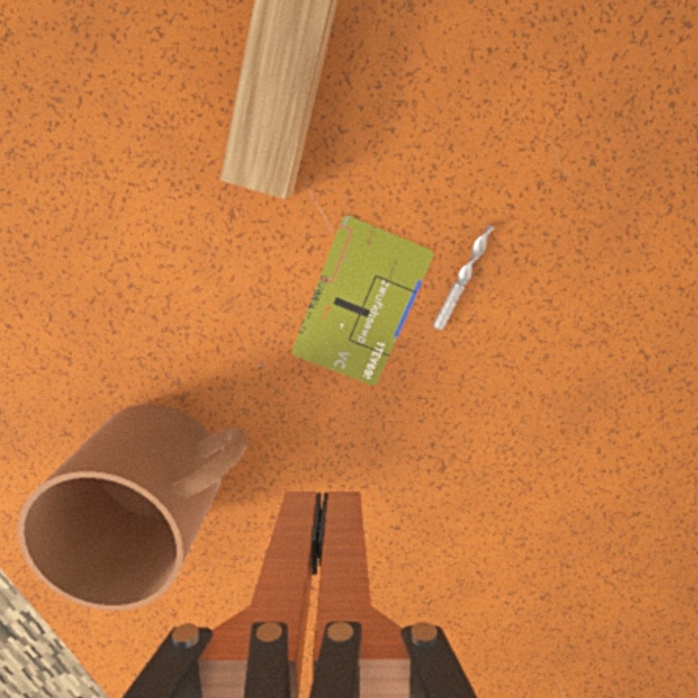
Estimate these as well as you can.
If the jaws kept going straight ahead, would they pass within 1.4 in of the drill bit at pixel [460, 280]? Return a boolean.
false
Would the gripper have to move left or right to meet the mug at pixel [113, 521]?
left
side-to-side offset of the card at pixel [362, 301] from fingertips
1.2 cm right
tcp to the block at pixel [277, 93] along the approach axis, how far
16.0 cm
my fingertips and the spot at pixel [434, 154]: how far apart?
21.6 cm
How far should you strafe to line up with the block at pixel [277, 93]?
2.7 cm left
